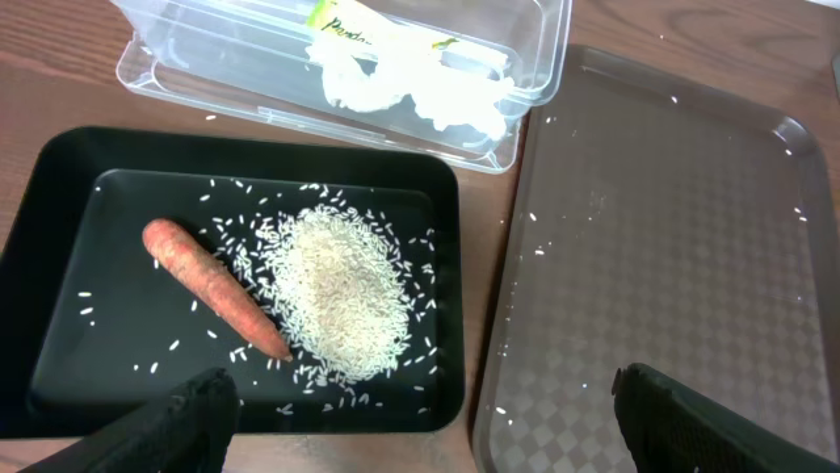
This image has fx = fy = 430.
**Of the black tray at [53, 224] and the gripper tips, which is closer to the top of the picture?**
the black tray at [53, 224]

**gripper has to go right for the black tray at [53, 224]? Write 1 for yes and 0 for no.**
0

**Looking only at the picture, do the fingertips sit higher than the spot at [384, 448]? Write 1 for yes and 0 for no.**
1

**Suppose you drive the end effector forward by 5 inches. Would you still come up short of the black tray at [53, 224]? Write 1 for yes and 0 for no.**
1

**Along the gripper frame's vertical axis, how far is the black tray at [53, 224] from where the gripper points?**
1.6 inches down

